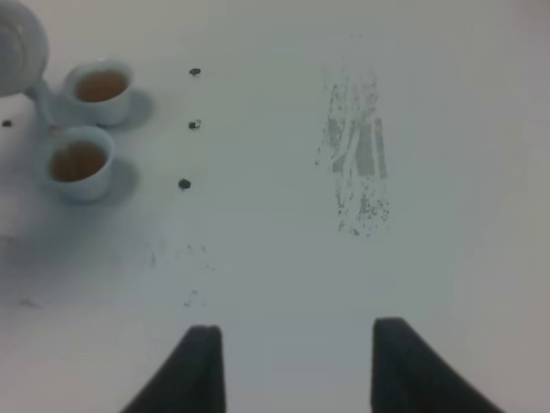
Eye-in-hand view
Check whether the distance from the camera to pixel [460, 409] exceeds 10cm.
no
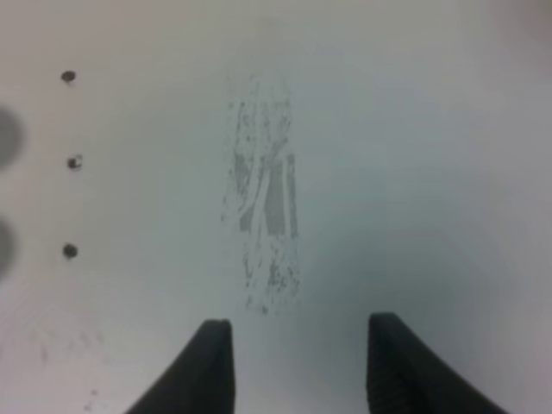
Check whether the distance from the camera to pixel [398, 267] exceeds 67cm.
no
